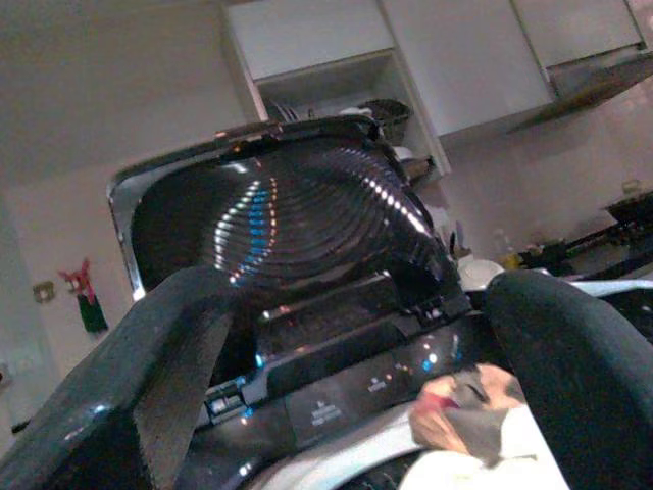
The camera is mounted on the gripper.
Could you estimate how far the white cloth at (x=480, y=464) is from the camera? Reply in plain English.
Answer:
The white cloth at (x=480, y=464) sits 0.275 metres from the camera.
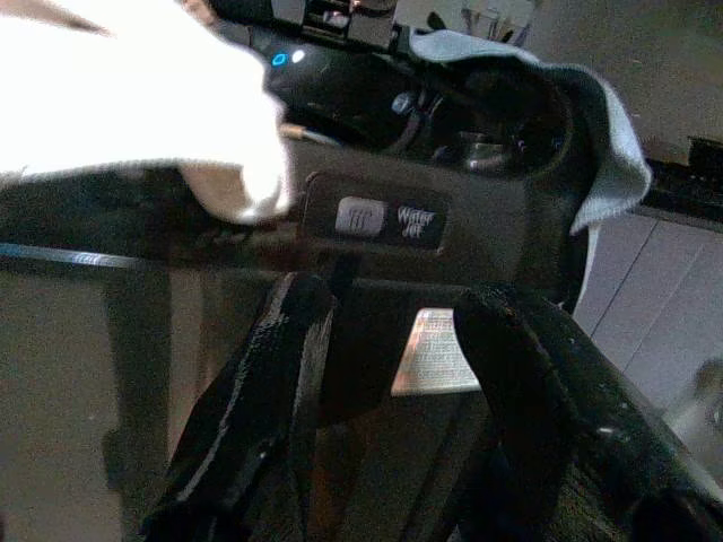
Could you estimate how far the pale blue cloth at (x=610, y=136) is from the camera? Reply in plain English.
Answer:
The pale blue cloth at (x=610, y=136) sits 0.247 metres from the camera.
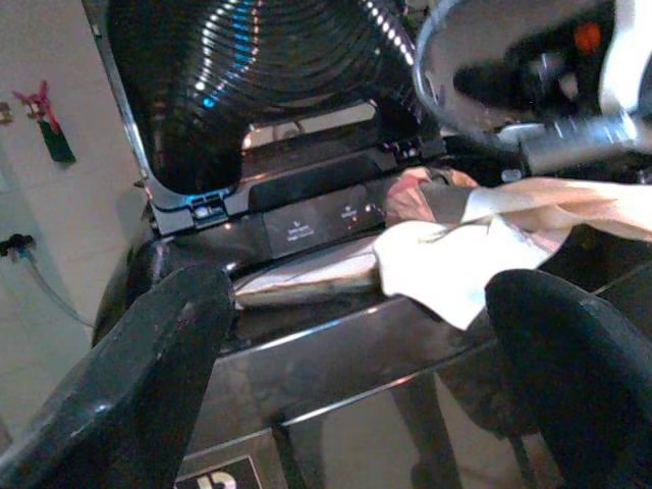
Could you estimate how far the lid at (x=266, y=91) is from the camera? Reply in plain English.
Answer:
The lid at (x=266, y=91) sits 0.586 metres from the camera.
